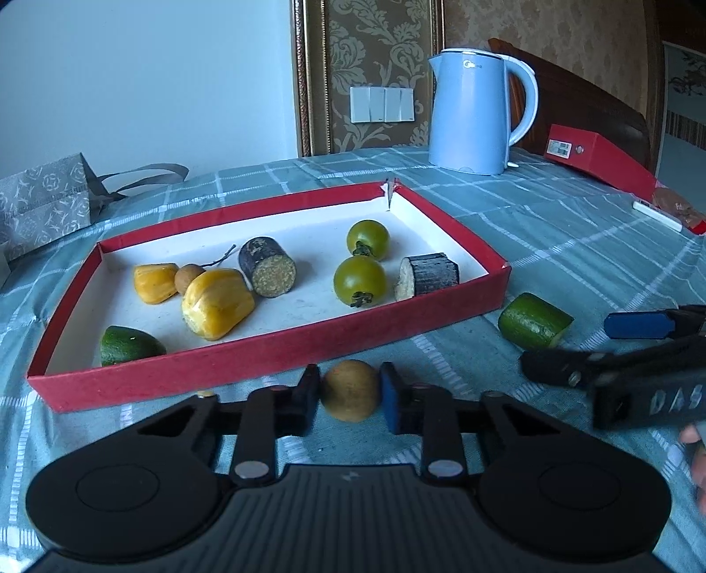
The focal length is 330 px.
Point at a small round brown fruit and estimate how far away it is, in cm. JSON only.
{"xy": [351, 386], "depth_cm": 13.3}
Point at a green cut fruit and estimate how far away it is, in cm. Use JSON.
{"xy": [530, 323], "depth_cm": 16.9}
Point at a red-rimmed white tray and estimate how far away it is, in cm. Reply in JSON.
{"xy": [295, 329], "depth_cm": 15.6}
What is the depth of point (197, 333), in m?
0.188
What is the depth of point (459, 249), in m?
0.250
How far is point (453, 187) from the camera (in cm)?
44.8
